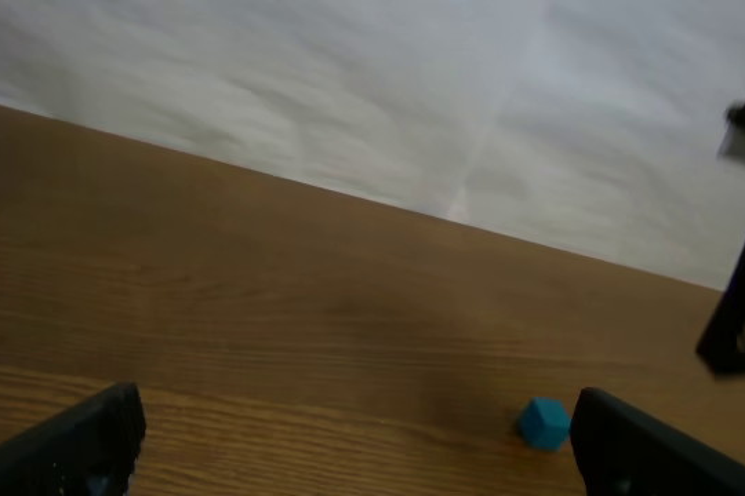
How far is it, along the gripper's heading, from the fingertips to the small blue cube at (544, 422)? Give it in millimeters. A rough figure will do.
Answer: About 179 mm
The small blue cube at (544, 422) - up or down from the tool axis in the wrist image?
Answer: Down
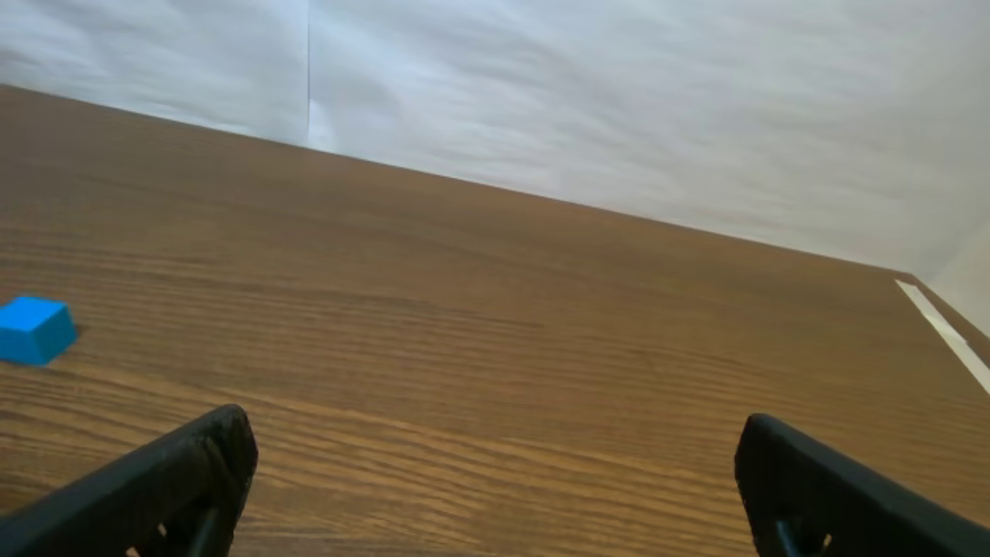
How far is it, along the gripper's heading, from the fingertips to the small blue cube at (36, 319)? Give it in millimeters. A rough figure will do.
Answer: About 161 mm
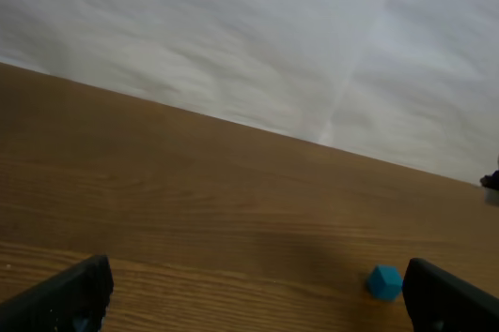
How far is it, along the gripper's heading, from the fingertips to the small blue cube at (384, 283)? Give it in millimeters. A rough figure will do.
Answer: About 178 mm
